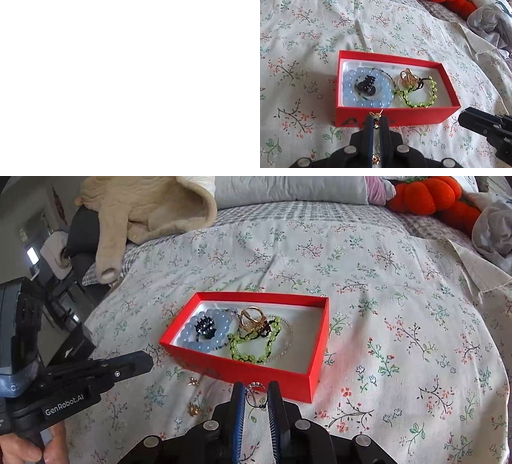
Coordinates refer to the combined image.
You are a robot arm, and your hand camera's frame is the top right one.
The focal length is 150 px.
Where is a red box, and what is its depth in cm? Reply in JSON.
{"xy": [448, 85], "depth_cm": 22.7}
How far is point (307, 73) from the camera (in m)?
0.22
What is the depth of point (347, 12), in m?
0.38
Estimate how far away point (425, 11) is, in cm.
52.9
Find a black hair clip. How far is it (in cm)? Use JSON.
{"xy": [366, 86], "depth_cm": 18.9}
